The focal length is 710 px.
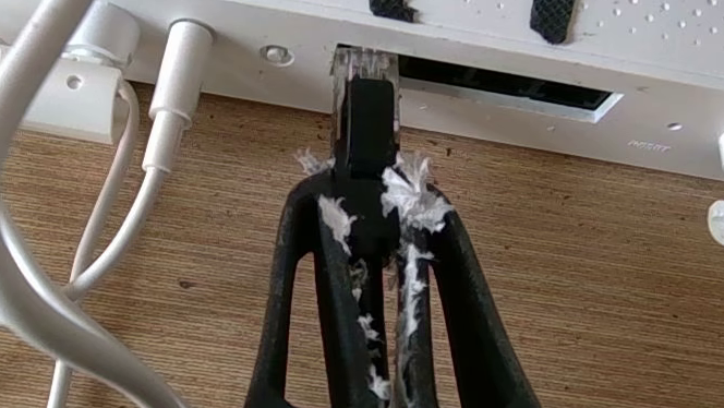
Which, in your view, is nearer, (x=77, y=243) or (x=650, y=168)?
(x=77, y=243)

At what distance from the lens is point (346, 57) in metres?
0.139

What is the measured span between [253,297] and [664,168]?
0.322 ft

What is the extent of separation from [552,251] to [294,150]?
62mm

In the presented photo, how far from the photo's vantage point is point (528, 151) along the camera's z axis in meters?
0.168

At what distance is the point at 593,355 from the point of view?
153 mm

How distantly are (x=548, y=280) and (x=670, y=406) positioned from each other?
35 millimetres

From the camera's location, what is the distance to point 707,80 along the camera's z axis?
141mm

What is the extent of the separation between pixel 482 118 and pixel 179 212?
0.224ft

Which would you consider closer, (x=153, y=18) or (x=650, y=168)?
(x=153, y=18)

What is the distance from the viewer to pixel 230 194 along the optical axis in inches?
6.04

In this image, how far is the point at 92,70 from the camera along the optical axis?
0.128 metres

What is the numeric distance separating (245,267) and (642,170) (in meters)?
0.095

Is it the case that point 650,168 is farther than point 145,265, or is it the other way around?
point 650,168

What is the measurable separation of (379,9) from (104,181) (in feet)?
0.225

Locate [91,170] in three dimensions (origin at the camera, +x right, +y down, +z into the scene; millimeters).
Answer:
(-59, -7, 150)

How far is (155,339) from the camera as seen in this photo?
14.0 centimetres

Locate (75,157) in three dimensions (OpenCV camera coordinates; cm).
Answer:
(-6.3, -1.0, 15.1)

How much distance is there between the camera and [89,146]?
0.153 metres

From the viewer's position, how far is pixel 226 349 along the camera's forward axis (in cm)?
14.2

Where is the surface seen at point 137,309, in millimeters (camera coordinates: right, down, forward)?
(-46, 22, 141)
